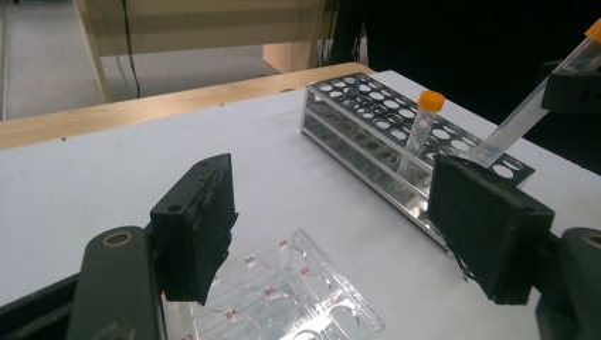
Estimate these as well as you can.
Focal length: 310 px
sensor-to-rack at pixel (369, 119) distance: 33.5 cm
distant one of the point at (153, 145), the held tube at pixel (525, 112): the point at (153, 145)
the held tube at pixel (525, 112) distance from the rack at pixel (369, 119): 15.3 cm
estimated depth of the point at (408, 274): 27.8 cm
front-most of the point at (267, 111), the point at (41, 55): the point at (267, 111)
